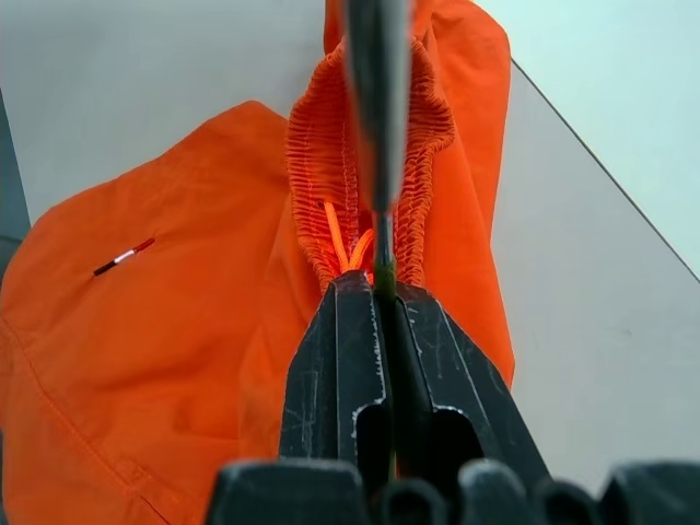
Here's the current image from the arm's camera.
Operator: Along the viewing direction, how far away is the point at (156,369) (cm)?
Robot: About 21.2 centimetres
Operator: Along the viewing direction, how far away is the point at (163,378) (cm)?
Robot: About 21.1 centimetres
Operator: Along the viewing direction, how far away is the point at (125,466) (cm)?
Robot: About 18.9 centimetres
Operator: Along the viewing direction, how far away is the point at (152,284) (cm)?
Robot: About 23.5 centimetres
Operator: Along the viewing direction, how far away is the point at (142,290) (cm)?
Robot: About 23.4 centimetres
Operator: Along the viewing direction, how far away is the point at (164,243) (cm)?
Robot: About 24.9 centimetres
